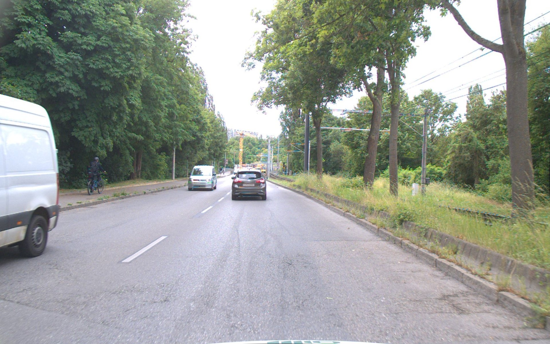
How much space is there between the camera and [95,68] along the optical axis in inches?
875

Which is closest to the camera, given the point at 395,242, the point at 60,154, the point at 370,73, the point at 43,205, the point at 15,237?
the point at 15,237

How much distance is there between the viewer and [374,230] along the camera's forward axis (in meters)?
11.9

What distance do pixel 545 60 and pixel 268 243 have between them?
23253 mm

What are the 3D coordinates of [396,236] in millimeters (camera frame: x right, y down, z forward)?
(2532, 1387, 10024)

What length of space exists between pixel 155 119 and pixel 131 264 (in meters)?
29.8

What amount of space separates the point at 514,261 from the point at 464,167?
38.4 meters

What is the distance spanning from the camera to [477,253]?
7157mm

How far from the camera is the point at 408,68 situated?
1827 cm

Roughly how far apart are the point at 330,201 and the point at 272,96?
1716cm

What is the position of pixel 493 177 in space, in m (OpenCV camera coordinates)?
(16.92, 0.64, 36.51)

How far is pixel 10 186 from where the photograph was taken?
23.5 feet

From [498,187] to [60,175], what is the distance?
3204 cm

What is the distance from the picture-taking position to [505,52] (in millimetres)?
9924

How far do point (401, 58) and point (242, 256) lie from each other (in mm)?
10963

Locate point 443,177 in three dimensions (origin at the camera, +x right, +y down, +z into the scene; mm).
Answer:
(16902, 855, 47835)

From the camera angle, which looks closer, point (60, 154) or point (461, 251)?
point (461, 251)

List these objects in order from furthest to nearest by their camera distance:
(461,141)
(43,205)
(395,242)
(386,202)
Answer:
(461,141) > (386,202) > (395,242) > (43,205)

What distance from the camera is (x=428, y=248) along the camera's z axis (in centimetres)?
832

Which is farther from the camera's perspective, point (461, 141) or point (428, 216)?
point (461, 141)

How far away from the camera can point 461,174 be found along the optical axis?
42.1m

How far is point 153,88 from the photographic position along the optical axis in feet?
108

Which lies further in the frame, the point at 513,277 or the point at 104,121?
the point at 104,121
